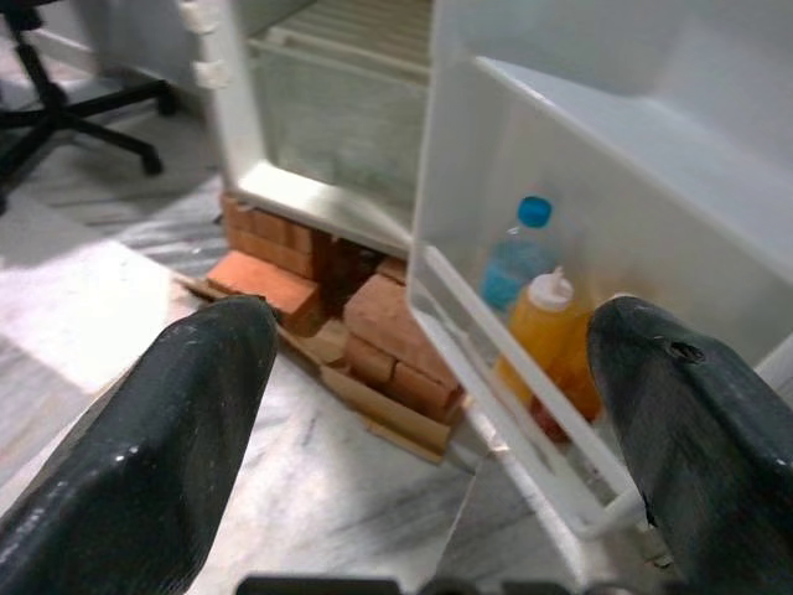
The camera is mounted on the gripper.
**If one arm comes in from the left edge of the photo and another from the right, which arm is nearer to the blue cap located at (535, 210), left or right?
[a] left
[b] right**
b

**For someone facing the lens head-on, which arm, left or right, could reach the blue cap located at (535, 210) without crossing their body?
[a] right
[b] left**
b

